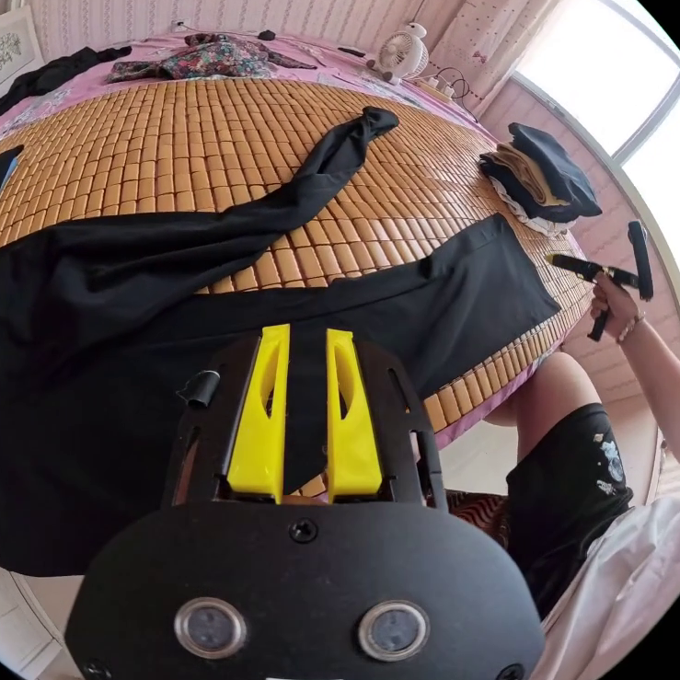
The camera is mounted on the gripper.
Relative to the camera, the spot at x=292, y=483 sits at a depth of 22.1 cm.
Along the viewing axis, the spot at x=475, y=141 lies beyond the spot at x=483, y=194 by 24.3 cm.
The spot at x=208, y=334 is at a depth of 23.2 cm.
Of the pair the spot at x=530, y=328 and the spot at x=296, y=354, the one farther out is the spot at x=530, y=328.
